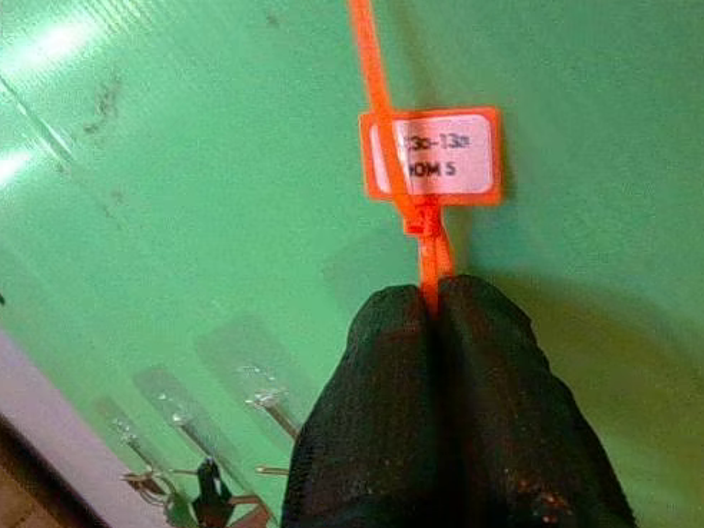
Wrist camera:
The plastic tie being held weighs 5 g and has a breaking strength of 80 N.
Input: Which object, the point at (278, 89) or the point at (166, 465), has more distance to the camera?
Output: point at (166, 465)
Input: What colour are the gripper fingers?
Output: Black
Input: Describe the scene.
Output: Two black gripper fingers hold an orange plastic tie with a printed label in front of a shiny green surface. At the lower left, clear hooks are fixed to the green surface, with metal and dark items hanging near them.
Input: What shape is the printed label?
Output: The label is a rectangle with rounded corners.
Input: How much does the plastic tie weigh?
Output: 5 g
